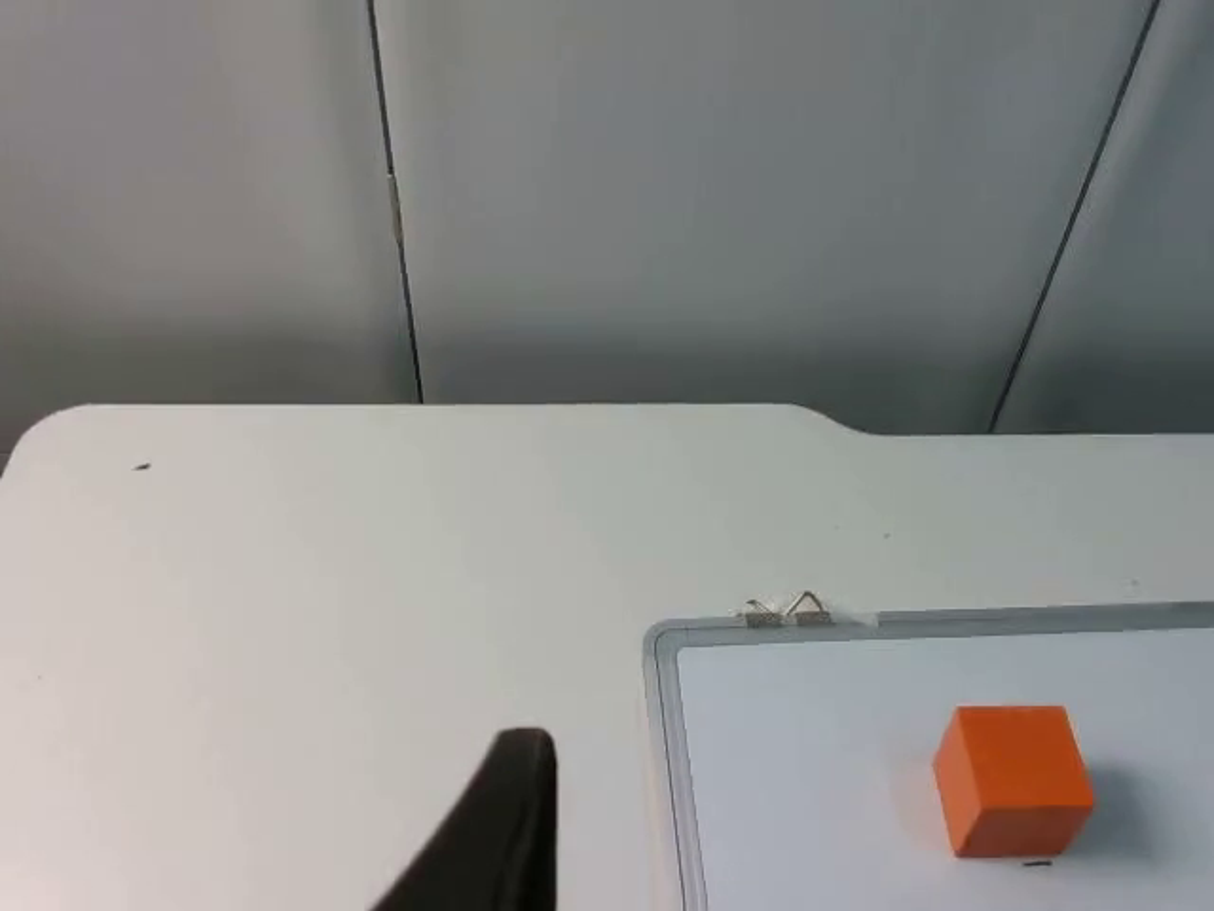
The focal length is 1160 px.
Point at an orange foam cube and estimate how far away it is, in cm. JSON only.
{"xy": [1013, 786], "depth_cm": 49.7}
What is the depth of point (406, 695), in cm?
59.3
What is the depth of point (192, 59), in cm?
63.0
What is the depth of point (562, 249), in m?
0.722
